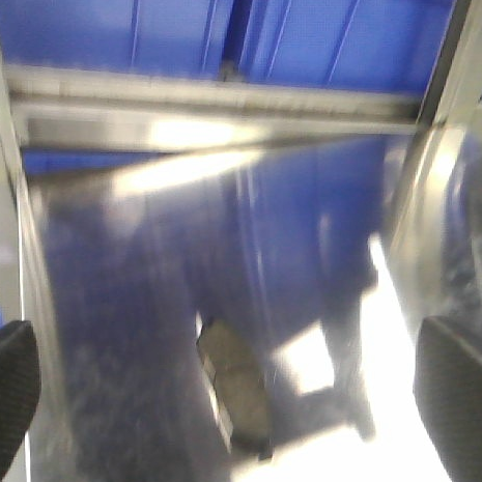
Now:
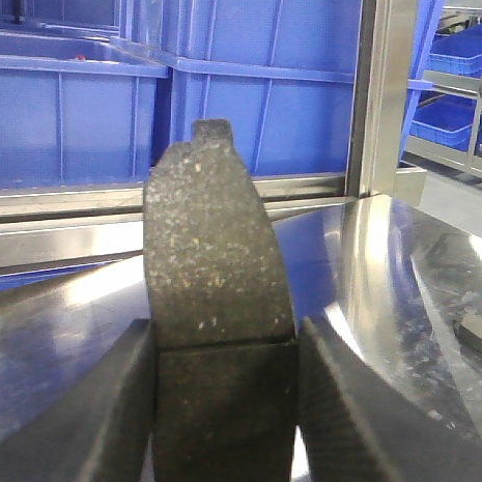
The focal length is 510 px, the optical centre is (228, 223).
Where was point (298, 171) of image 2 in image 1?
[372, 88]
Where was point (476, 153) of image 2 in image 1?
out of view
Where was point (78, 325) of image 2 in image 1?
[138, 212]
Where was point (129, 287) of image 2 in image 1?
[188, 183]
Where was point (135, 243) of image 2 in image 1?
[199, 140]
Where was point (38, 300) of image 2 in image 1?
[102, 181]
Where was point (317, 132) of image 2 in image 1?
[401, 48]
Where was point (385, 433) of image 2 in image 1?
on the gripper
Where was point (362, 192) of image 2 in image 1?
[436, 120]
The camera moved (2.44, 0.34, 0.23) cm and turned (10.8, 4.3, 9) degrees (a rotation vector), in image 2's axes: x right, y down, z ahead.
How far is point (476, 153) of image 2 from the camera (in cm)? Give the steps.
In image 1: out of view, so can't triangulate
Estimated depth ~ 293.0 cm
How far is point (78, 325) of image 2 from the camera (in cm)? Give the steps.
In image 1: (138, 212)
Lens distortion: small
Without the rotation = (138, 212) rotated by (-10.8, -4.3, -9) degrees = (103, 327)
Disparity in x = 103 - 78 = 25 px
Pixels from centre = 103 - 228 = -125 px
Depth = (focal length * move right - pixels from centre * move ahead) / disparity = (510 * 2.44 - (-125) * 0.23) / 25 = (1244.4 - (-28.75)) / 25 = 1273.15 / 25 = 50.9 cm
